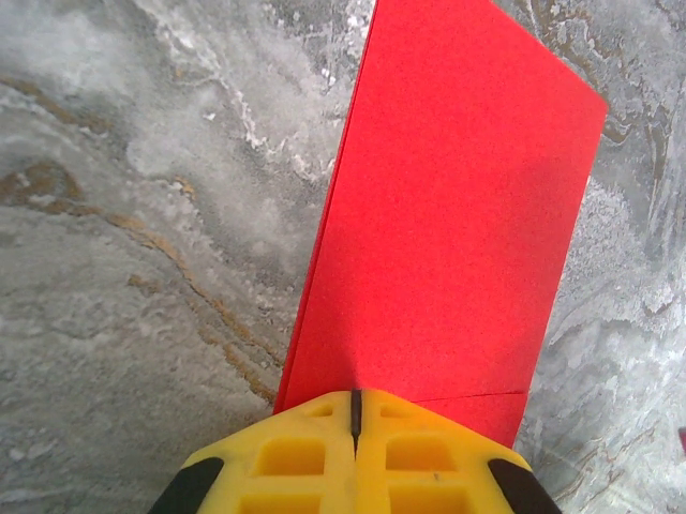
> To aim at the red paper @ 473,134, where should the TCP go, across and up or down? Roughly is fine.
3 centimeters right; 5 centimeters up
> Project the fingertip-to-red paper @ 473,134 vector onto the approach axis: how long is it? Roughly is fine.
4 centimeters
